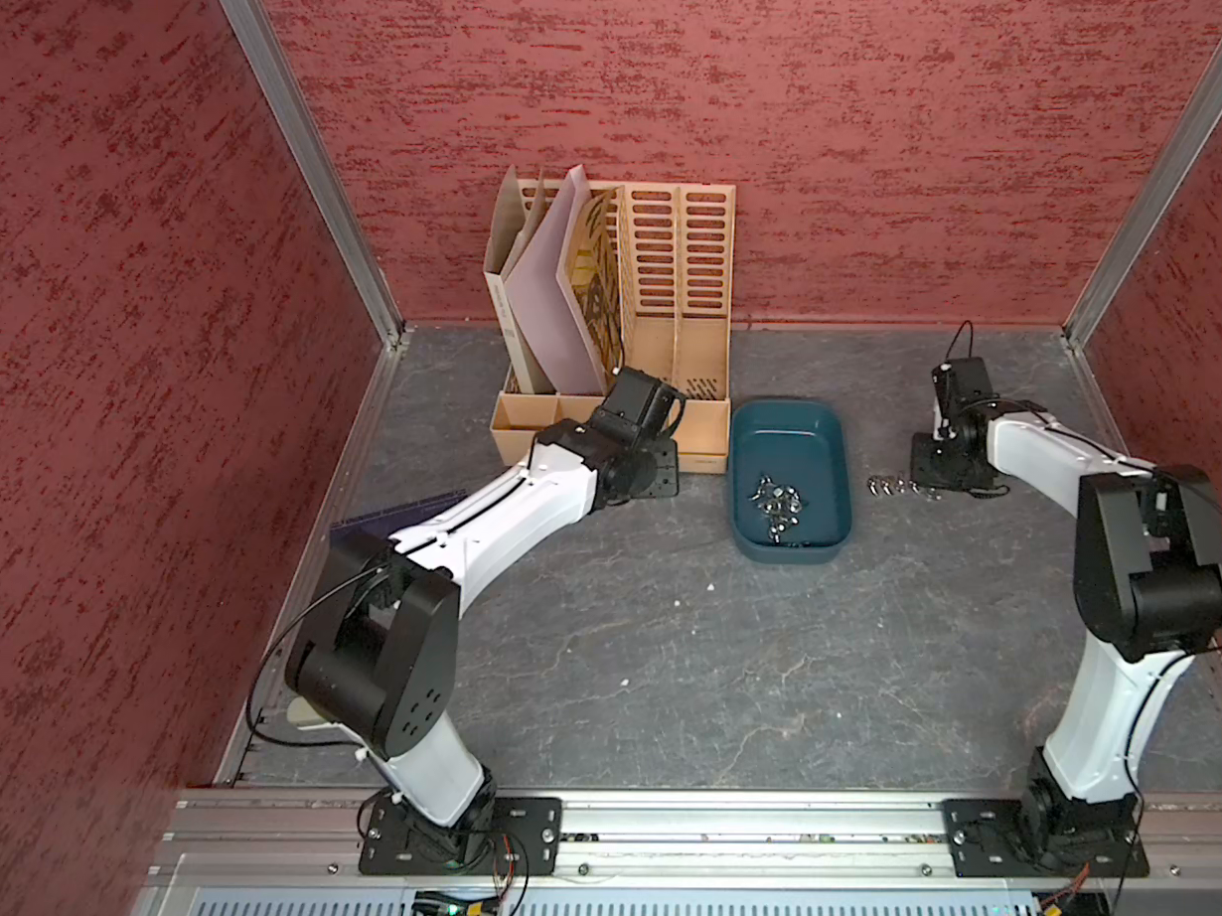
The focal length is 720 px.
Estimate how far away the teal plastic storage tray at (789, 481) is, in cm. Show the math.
Opposite edges: (789, 399), (789, 563)
Actual span ≈ 23.5 cm
Apparent span = 563 - 399 = 164 px
Depth = focal length * actual span / apparent span = 720 * 23.5 / 164 = 103.2 cm
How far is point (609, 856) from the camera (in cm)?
74.7
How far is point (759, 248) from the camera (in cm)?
114.0
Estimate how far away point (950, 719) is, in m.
0.837
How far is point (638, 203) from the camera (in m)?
1.067
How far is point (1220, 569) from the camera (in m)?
0.533
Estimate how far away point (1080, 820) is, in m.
0.651
